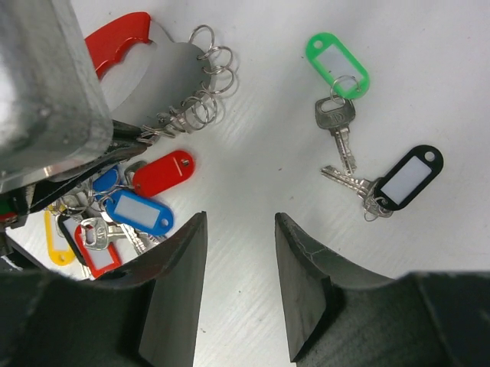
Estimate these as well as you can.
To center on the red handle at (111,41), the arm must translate left.
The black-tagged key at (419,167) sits 0.118 m from the gripper's fingertips.
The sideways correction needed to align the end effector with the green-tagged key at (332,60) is 0.058 m right.
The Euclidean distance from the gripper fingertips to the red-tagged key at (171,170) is 0.082 m.
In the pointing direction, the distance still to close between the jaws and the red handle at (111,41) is 0.131 m.
